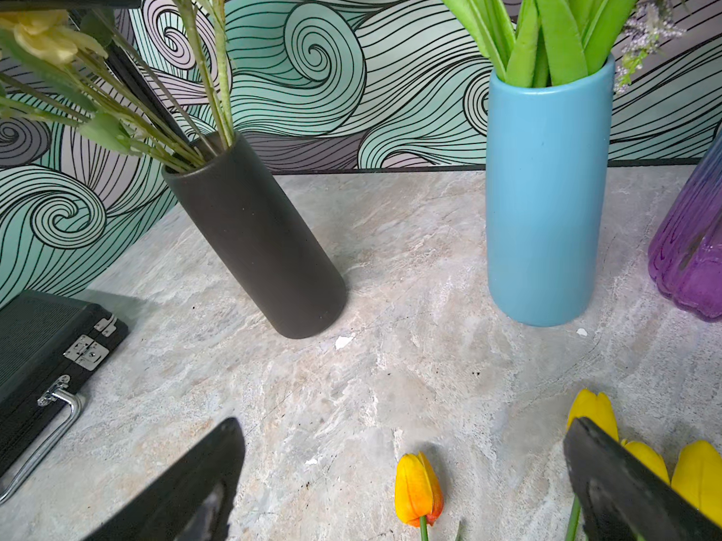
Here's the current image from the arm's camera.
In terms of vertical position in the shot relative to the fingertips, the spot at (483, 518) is further down.
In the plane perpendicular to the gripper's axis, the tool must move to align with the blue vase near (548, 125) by 0.09m right and 0.06m up.
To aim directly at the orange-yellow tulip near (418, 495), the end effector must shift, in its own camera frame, down.
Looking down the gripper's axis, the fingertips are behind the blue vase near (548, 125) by 0.15m.
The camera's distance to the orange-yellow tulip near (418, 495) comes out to 0.24m.
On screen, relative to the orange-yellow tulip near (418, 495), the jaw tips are higher.
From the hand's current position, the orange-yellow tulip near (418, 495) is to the right.
